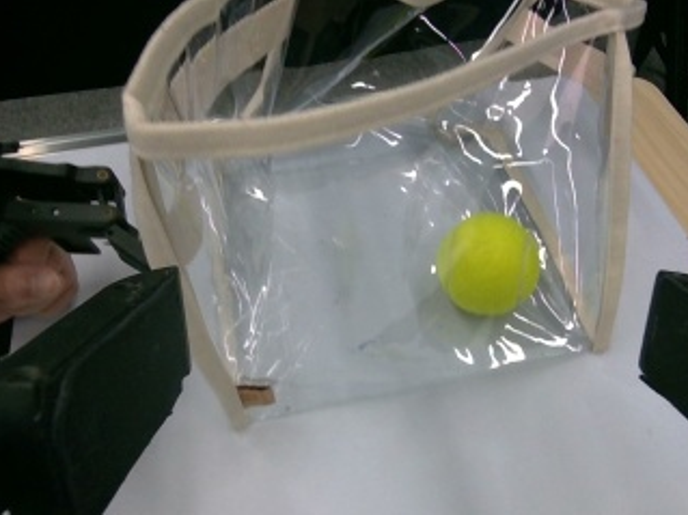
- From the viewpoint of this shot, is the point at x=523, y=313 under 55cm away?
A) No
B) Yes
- B
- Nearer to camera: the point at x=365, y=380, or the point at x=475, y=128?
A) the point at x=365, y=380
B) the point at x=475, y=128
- A
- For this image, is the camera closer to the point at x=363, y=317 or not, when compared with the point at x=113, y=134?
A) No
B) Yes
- B
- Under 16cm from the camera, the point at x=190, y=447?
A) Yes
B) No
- B
